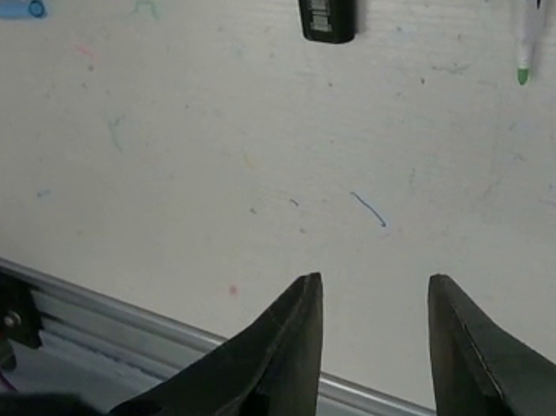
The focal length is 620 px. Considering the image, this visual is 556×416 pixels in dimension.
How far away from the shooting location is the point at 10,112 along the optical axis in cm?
43.2

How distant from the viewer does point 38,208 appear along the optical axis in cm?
47.9

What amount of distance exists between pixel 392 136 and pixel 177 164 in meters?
0.143

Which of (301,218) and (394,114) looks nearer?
(394,114)

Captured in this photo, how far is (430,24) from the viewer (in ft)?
0.788

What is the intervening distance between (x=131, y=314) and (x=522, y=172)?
325 millimetres

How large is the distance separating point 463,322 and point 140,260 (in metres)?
0.365

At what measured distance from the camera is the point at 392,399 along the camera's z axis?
0.382 m

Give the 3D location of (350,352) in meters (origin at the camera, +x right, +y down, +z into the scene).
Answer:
(0.044, 0.086, 0.379)

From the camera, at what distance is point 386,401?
385 mm

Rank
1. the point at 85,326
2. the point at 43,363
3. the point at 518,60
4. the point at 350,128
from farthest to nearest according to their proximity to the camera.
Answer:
the point at 43,363 > the point at 85,326 > the point at 350,128 > the point at 518,60

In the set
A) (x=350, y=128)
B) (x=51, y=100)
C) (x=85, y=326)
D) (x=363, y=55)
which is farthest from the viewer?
(x=85, y=326)

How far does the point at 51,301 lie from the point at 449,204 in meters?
0.373

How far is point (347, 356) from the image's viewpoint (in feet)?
1.258

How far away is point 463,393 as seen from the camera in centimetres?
9.2

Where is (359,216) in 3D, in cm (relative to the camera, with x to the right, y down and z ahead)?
(4.2, 0.4, 31.7)

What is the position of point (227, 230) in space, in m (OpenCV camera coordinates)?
(-0.028, 0.013, 0.379)

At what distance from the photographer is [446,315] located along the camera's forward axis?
114 millimetres

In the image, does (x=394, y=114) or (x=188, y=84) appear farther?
(x=188, y=84)

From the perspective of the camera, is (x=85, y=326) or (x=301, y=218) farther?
(x=85, y=326)

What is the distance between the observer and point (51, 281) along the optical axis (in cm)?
52.3

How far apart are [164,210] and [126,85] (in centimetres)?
8.3

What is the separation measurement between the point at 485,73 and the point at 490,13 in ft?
0.082
